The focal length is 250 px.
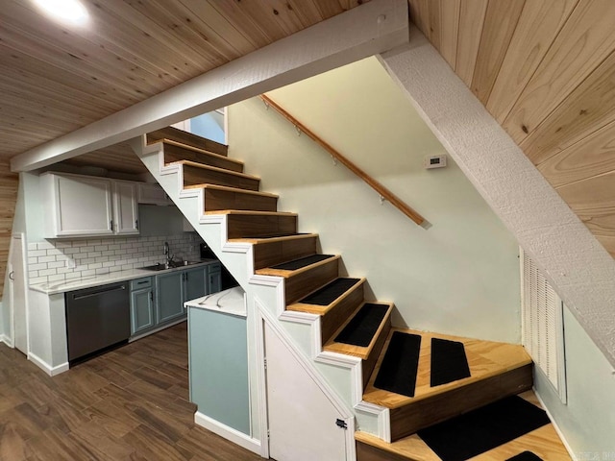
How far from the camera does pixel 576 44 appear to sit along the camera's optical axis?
0.37m

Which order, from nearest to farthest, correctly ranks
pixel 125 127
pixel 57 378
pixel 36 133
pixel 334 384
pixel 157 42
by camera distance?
pixel 157 42
pixel 334 384
pixel 125 127
pixel 36 133
pixel 57 378

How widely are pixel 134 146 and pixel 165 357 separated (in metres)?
2.33

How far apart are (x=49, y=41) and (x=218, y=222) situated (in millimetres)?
1107

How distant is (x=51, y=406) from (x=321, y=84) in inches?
148

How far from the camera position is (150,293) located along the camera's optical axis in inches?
131

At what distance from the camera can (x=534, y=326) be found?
159 centimetres

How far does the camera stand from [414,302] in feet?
6.91

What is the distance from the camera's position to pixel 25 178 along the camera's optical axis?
2699 millimetres

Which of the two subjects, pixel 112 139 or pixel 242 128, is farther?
pixel 242 128

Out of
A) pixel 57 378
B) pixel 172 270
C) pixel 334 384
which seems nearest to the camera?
pixel 334 384

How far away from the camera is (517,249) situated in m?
1.81

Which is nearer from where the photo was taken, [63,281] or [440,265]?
[440,265]

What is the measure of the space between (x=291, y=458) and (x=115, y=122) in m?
2.51

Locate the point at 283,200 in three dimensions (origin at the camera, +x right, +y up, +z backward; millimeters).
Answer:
(-255, 327, -2668)

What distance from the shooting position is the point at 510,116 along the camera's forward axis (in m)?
0.67

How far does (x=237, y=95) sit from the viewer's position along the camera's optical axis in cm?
125

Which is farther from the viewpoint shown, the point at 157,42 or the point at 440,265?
the point at 440,265

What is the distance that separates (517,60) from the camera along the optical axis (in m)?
0.52

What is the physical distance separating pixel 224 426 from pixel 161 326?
2.32 meters

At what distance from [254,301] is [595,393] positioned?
1.71 meters

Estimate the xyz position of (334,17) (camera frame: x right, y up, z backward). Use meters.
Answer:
(0.11, 0.83, -0.96)

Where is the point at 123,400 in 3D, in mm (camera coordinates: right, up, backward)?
(-1606, -1489, -2152)
